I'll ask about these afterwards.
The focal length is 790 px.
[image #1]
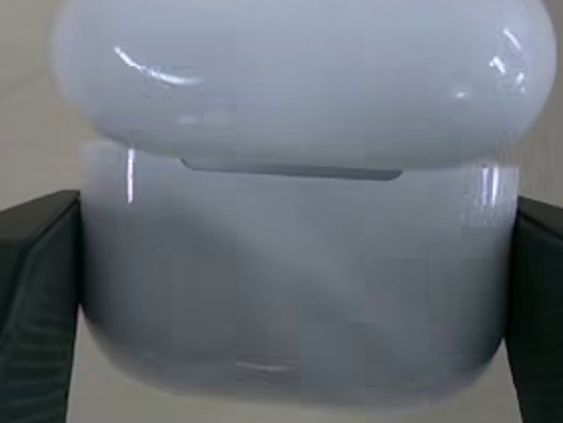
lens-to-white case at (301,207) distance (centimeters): 8.5
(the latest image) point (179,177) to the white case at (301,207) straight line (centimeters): 1.4
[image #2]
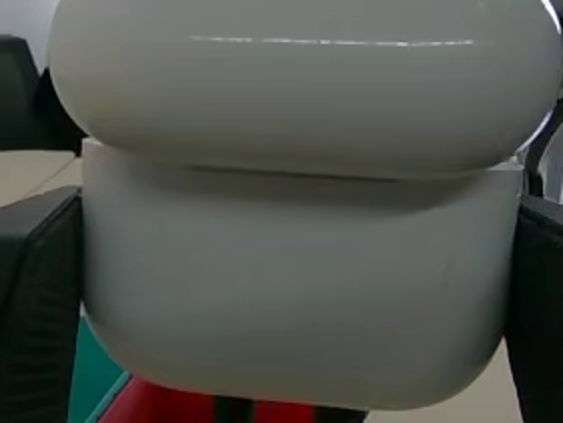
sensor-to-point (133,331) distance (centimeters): 9.3
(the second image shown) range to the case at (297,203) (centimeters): 8.8
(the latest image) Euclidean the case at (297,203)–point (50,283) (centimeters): 2.8
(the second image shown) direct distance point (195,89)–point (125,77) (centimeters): 0.8
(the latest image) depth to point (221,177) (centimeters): 8.9
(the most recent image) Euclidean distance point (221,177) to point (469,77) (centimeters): 2.9
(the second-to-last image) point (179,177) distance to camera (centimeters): 8.5
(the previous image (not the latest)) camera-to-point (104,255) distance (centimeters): 8.8
